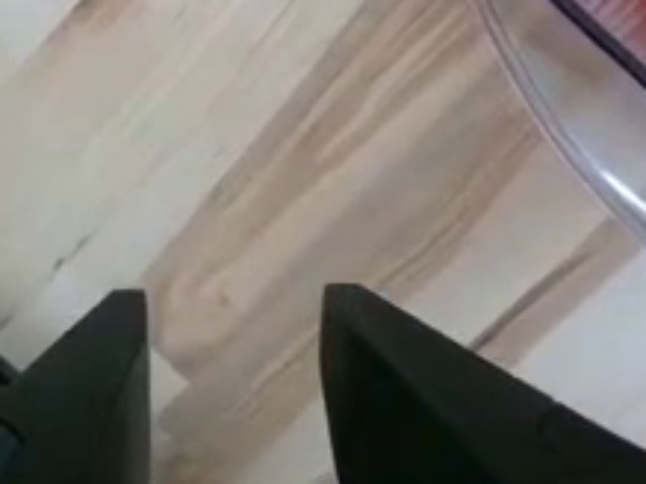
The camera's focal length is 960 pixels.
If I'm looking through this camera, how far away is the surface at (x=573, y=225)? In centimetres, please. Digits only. 25.6
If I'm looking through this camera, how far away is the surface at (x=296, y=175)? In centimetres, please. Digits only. 24.6
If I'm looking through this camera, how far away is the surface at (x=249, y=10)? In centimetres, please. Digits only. 23.4
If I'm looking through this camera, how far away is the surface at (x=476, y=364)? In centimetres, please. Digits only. 8.8
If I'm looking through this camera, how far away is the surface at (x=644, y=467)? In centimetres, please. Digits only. 7.1
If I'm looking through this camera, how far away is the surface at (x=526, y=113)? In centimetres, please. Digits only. 24.7
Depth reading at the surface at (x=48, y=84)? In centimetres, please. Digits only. 23.4
